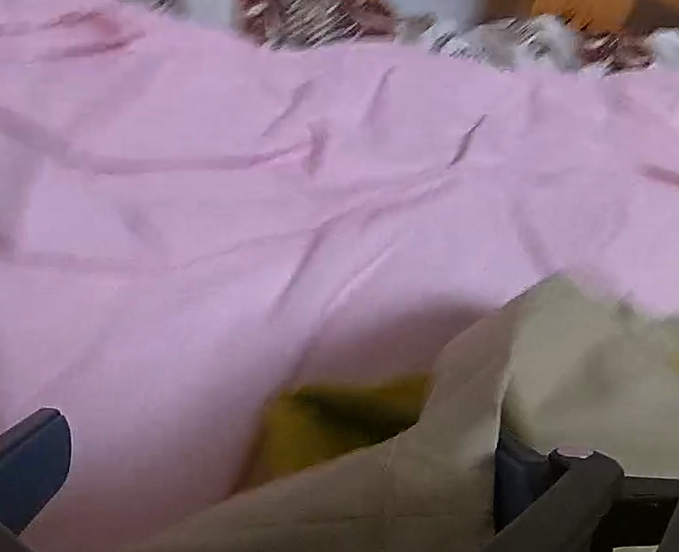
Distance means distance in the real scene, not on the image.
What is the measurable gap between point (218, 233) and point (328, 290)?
0.056 meters

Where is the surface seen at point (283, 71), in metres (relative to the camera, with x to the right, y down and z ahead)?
(-0.032, -0.124, 0.394)

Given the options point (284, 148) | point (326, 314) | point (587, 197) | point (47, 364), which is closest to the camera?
point (47, 364)

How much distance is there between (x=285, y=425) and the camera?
0.247 meters

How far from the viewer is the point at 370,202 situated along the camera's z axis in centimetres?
34.1

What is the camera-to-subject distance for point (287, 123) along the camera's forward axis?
0.360 meters

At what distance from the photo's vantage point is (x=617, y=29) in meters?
0.590

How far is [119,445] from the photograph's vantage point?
22.1 centimetres

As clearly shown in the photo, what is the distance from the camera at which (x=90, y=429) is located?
0.720ft

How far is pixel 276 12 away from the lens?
1.377 feet

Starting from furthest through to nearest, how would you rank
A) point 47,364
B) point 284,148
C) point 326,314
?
point 284,148 → point 326,314 → point 47,364

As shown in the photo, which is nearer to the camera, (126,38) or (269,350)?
(269,350)

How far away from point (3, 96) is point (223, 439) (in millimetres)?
159

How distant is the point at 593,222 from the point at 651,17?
34.9 centimetres

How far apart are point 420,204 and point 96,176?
16.7 centimetres

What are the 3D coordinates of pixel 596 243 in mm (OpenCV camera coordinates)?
(155, -18, 384)

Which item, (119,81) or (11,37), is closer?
(11,37)

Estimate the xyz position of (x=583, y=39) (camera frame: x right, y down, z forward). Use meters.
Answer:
(0.224, -0.209, 0.551)

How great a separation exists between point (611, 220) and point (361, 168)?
0.167 metres

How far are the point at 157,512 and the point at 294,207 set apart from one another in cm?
16.4

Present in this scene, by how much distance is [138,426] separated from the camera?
0.230 m

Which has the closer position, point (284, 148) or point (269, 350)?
point (269, 350)

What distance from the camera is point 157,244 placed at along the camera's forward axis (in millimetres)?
278
